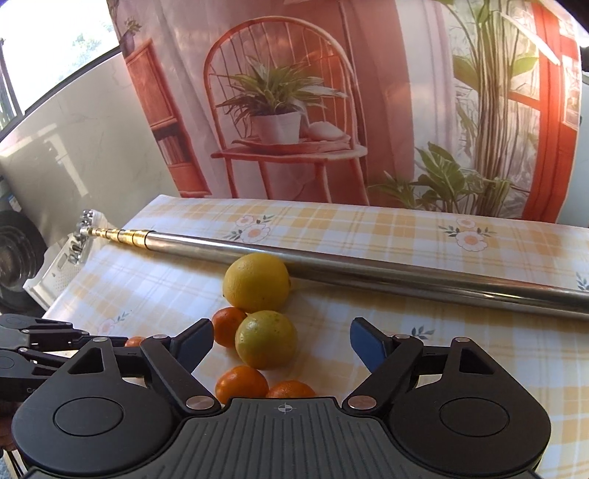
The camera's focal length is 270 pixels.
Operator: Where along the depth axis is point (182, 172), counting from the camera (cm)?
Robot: 90.4 cm
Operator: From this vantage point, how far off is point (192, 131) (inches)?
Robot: 29.7 in
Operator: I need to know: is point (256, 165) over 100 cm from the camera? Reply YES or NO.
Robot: NO
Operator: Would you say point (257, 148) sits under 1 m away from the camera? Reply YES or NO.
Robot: YES
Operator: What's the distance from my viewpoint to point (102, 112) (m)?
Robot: 0.893 m
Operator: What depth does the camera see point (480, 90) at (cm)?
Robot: 34.1 cm
